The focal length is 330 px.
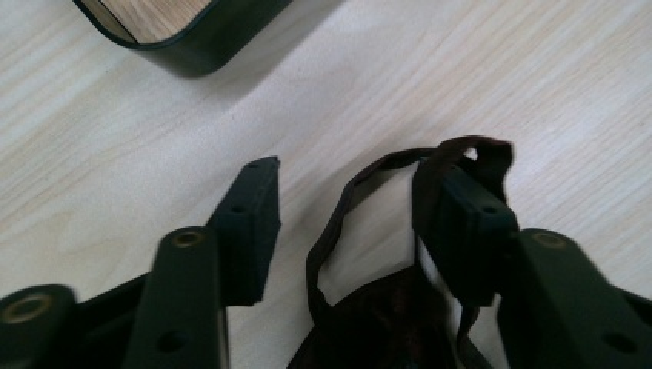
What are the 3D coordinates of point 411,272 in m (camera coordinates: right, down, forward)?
(0.030, 0.031, 0.118)

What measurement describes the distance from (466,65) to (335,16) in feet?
0.164

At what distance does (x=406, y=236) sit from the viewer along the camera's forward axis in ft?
0.395

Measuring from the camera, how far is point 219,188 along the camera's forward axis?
122mm

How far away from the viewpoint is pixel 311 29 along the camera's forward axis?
0.120 meters

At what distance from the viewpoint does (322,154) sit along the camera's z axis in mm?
121

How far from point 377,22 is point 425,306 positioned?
0.102m

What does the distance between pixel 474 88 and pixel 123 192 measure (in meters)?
0.134

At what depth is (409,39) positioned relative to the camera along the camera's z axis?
0.119m

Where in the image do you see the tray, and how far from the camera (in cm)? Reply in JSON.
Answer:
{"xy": [192, 34], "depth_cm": 9.3}

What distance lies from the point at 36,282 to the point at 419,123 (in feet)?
0.509

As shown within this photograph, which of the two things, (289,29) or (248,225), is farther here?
(289,29)

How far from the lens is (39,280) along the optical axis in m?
0.126

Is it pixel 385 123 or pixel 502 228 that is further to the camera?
pixel 385 123

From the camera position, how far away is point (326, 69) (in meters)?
0.120

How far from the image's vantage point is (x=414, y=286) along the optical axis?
0.383 ft

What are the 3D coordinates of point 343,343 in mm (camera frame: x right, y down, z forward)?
(6, 54, 114)

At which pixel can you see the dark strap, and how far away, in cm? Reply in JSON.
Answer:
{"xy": [362, 229], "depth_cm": 12.1}

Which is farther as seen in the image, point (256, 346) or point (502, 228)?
point (256, 346)
